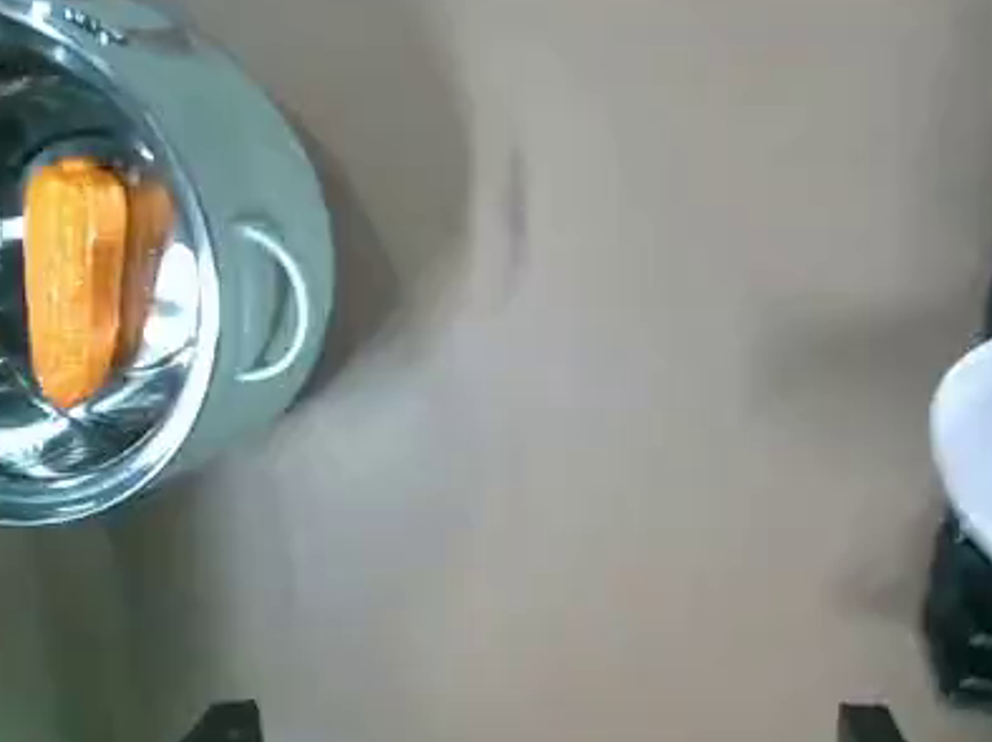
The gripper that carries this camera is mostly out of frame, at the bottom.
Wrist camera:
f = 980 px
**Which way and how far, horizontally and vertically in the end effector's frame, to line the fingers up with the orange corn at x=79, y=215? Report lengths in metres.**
left 0.254 m and up 0.094 m

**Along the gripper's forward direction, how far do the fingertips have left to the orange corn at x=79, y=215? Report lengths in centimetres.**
33.3 cm

